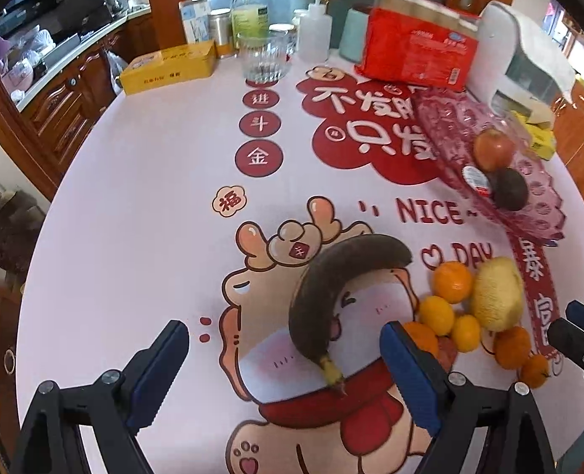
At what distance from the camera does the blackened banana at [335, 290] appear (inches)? 8in
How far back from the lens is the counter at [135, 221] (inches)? 9in
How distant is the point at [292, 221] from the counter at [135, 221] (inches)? 7in
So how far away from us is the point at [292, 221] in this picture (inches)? 10in
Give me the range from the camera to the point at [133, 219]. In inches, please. 9in
